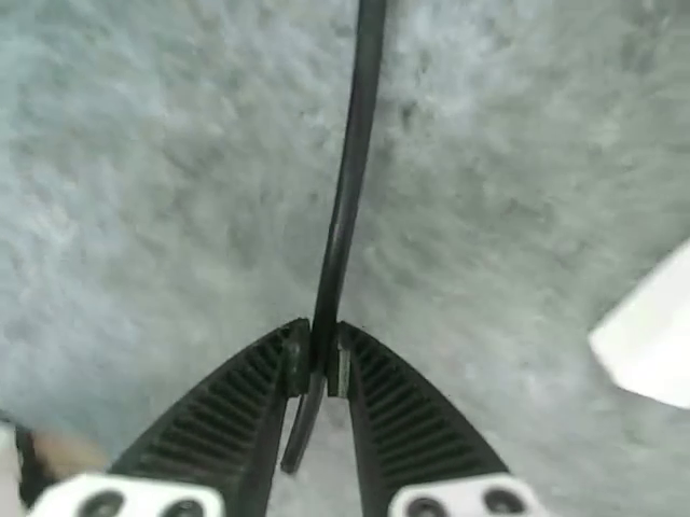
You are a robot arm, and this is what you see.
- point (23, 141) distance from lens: 13.0 cm
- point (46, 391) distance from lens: 16.9 cm
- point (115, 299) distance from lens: 15.4 cm
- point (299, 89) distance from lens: 12.5 cm
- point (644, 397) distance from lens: 17.4 cm
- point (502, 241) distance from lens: 14.6 cm
